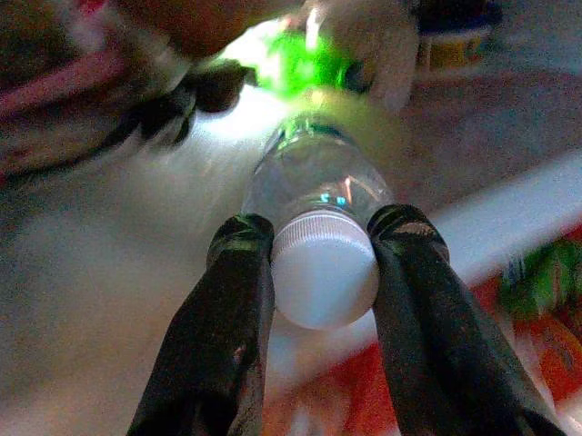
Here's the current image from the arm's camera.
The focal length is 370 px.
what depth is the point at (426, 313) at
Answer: about 6.4 cm
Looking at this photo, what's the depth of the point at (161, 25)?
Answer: about 26.9 cm
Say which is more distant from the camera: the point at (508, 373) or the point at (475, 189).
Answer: the point at (475, 189)
